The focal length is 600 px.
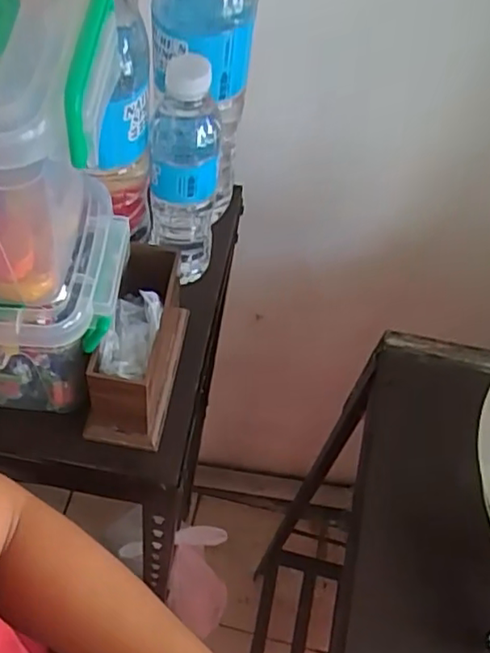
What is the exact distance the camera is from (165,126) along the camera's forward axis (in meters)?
0.52

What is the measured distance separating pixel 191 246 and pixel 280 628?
0.98m

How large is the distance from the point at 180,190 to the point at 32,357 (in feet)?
0.58

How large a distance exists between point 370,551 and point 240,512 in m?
0.82

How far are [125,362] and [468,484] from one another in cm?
40.1

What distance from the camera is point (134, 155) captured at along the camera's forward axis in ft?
1.60

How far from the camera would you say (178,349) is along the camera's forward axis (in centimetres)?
56.5

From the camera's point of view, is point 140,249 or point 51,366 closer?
point 51,366

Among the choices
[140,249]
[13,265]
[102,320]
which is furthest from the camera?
[140,249]

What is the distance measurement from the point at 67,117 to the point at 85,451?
0.27 meters

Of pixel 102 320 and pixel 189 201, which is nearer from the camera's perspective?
pixel 102 320

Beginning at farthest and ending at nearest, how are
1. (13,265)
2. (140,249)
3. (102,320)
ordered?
1. (140,249)
2. (102,320)
3. (13,265)

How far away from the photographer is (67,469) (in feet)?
1.59

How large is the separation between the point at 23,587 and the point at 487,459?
41.2cm

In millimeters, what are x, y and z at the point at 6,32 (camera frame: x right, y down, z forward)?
(-130, -149, 353)

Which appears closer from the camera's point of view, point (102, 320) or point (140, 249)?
point (102, 320)

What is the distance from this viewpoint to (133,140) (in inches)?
18.73

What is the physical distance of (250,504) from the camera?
1.41 metres

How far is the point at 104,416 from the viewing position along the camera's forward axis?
474 millimetres

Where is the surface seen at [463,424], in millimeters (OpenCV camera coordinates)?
(221, 111, 668)

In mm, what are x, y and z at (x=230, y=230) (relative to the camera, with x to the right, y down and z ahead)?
(-22, -87, 667)

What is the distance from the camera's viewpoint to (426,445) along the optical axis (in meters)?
0.67

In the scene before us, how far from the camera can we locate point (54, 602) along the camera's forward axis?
30.1 cm
